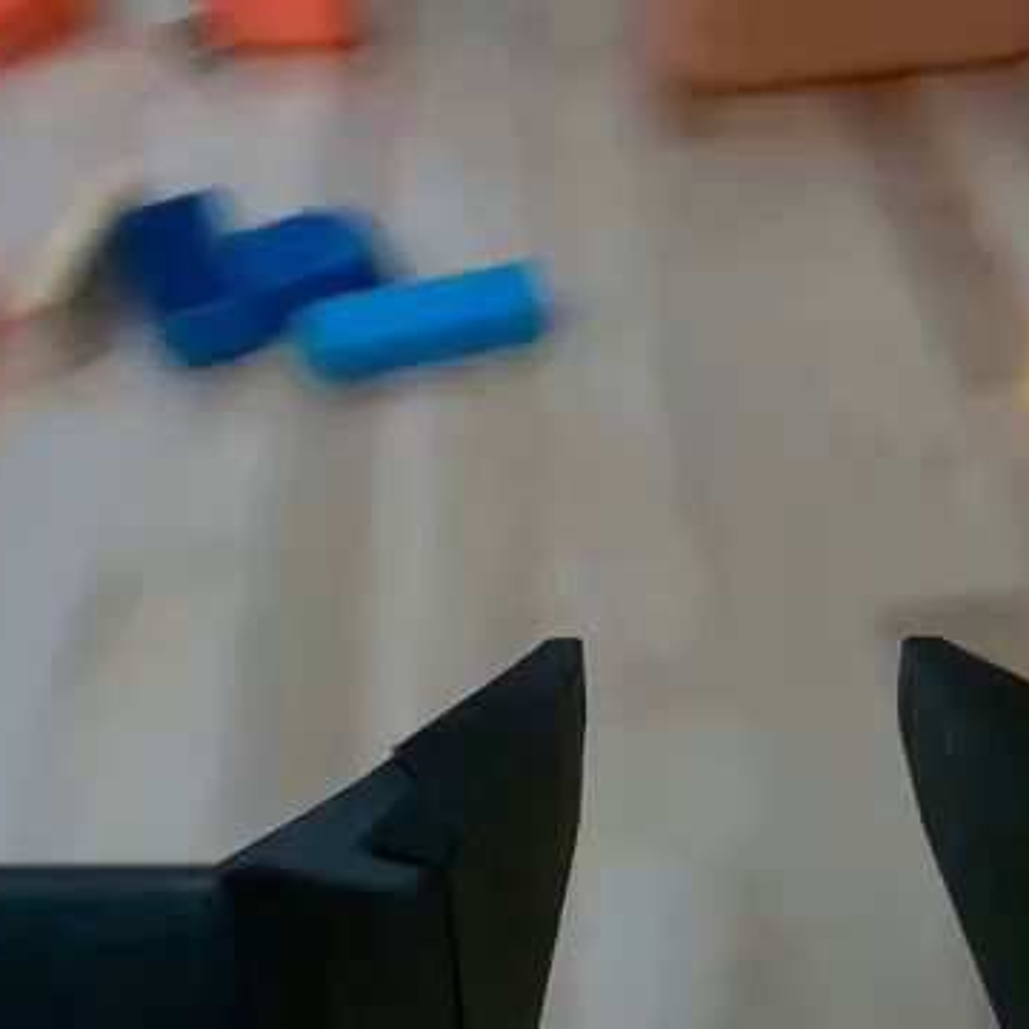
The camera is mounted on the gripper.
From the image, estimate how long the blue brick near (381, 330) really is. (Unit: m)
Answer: 0.080 m
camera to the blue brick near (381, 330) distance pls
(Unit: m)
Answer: 0.298 m
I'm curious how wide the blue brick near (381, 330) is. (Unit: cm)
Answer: 2.8 cm
